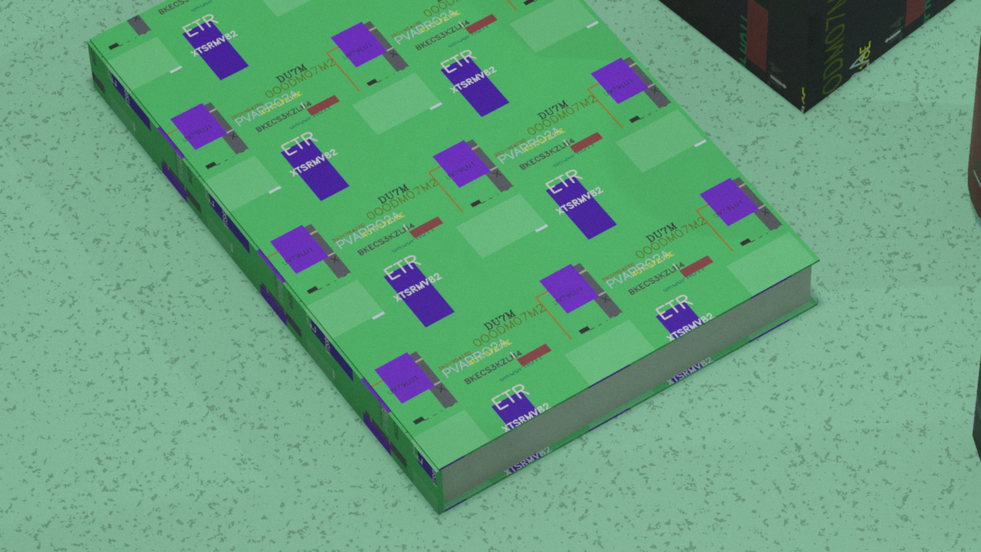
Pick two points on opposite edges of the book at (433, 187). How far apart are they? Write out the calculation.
Physical size ≈ 14.7 cm
Opposite edges: (277, 313), (618, 39)
Size in pixels = √((618 - 277)² + (313 - 39)²) = 437 px
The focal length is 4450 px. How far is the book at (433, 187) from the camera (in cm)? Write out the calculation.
Depth = focal length × physical size / size in pixels = 4450 × 14.7 / 437 = 149.7 cm
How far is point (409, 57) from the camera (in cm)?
144.2
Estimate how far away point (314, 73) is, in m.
1.439
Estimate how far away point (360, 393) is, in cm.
137.1
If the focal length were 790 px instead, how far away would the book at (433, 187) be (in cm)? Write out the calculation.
Depth = focal length × physical size / size in pixels = 790 × 14.7 / 437 = 26.6 cm
